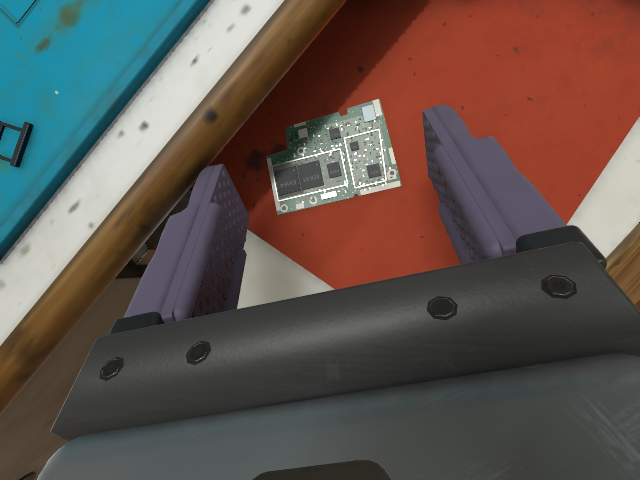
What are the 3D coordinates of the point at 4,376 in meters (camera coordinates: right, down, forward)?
(-0.124, 0.054, 0.147)

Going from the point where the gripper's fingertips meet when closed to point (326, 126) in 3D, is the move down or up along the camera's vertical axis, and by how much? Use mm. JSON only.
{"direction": "up", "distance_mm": 27}

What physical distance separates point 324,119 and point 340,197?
40 millimetres

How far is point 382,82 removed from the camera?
0.181 meters

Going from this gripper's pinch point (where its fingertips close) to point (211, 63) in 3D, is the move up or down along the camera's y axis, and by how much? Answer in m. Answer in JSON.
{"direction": "up", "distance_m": 0.037}

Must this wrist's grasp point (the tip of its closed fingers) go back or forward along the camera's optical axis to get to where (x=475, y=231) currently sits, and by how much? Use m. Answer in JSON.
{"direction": "back", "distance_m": 0.063}

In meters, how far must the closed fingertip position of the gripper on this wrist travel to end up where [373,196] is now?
0.036

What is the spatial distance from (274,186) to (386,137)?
2.33 inches

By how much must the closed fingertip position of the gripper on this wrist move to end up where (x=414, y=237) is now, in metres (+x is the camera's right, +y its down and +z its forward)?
(0.041, 0.028, 0.023)

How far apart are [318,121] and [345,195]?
4.0cm

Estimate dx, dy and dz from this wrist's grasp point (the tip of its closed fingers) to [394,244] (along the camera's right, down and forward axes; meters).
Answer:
(0.032, 0.031, 0.024)

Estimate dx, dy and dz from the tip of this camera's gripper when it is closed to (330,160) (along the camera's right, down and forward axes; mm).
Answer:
(2, -10, 31)

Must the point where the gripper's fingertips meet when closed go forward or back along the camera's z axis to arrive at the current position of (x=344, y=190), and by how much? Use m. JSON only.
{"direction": "forward", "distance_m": 0.029}

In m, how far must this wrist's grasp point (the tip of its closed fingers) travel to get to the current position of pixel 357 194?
0.033

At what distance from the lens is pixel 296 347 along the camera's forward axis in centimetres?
6.3

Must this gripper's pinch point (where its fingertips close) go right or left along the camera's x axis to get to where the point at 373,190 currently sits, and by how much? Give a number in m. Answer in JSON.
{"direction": "right", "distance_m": 0.022}

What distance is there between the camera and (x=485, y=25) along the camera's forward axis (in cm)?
17.5

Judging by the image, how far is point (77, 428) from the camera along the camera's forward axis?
6.3 centimetres

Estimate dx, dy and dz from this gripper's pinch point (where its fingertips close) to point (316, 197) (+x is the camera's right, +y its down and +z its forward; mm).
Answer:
(-5, 8, 31)

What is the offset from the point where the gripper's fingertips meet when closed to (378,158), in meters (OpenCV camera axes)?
(0.025, -0.010, 0.028)
